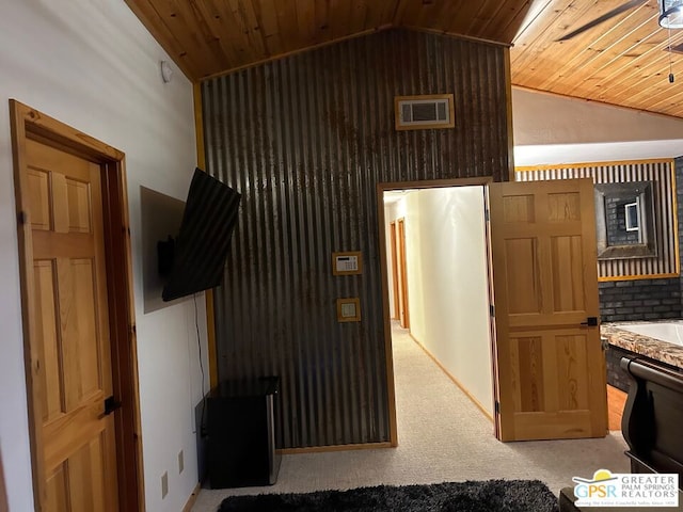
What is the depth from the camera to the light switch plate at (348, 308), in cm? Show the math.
Edge pixels: (348, 298), (348, 322)
Actual size across the line of sight ≈ 18.9 cm
Size in pixels = 322 - 298 = 24 px
Focal length ≈ 430 px
Depth = focal length × actual size / size in pixels = 430 × 18.9 / 24 = 338.6 cm
